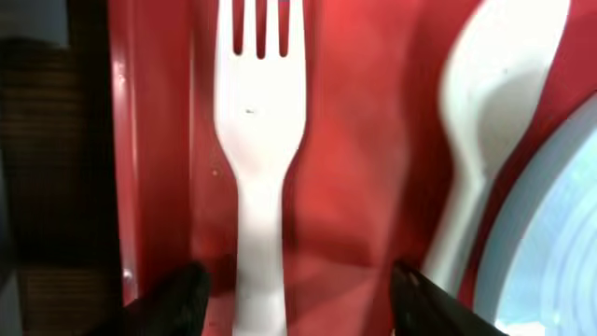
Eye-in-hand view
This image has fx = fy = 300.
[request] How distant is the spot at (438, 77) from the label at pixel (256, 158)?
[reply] I don't see a label.
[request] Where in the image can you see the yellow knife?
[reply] I can't tell, because I don't see any yellow knife.
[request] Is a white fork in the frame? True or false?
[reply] True
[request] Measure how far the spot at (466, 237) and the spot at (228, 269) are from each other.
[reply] My estimate is 7.5 centimetres.
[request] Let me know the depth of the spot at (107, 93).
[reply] Somewhere near 8.2 centimetres.
